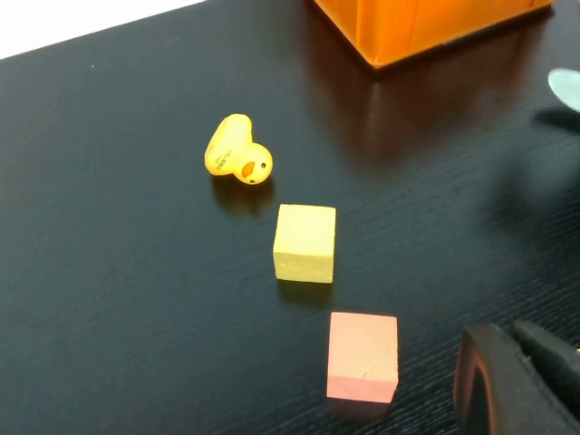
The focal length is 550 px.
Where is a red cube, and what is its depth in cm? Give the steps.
Pixel: (362, 356)
Edges: (361, 400), (366, 313)
Size in pixels = sqrt((366 - 361)^2 + (400 - 313)^2) = 87 px
True size: about 5.0 cm
Depth = focal length * true size / size in pixels = 550 * 5.0 / 87 = 31.6 cm
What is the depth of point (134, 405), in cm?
32.6
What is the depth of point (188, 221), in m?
0.40
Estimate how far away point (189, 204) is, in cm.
41.2
